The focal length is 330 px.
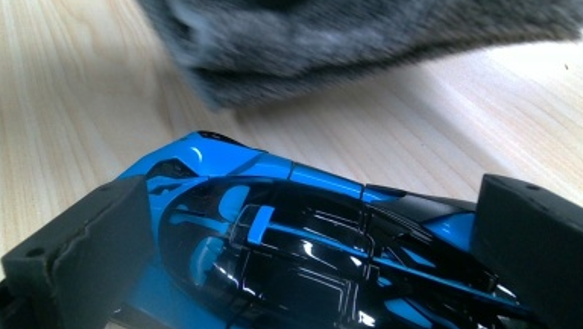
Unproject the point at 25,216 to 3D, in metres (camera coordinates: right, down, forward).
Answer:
(-0.104, 0.020, 0.124)

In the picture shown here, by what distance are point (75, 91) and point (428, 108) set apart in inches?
7.08

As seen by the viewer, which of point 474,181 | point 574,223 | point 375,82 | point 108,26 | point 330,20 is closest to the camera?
point 574,223

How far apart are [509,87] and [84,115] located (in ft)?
0.711

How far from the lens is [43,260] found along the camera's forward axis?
4.9 centimetres

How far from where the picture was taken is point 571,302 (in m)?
0.062

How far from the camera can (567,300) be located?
0.063 metres

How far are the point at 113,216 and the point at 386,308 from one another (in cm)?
6.2

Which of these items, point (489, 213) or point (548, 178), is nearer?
point (489, 213)

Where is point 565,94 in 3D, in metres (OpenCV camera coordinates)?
(0.141, -0.036, 0.174)

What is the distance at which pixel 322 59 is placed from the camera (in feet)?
0.397

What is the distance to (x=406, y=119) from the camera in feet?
0.527

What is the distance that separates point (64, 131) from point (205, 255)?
0.118 meters

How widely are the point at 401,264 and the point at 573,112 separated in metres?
0.151

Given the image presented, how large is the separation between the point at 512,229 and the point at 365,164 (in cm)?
7.3

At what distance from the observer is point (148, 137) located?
0.149 m

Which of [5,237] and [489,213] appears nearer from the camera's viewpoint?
[489,213]

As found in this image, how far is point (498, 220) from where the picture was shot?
0.254ft

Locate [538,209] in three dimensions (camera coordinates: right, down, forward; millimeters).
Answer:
(50, 9, 68)

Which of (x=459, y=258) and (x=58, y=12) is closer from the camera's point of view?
(x=459, y=258)

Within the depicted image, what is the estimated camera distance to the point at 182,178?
0.093 m

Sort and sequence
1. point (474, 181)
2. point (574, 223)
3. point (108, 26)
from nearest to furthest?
point (574, 223) → point (474, 181) → point (108, 26)

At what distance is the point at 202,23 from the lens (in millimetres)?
115
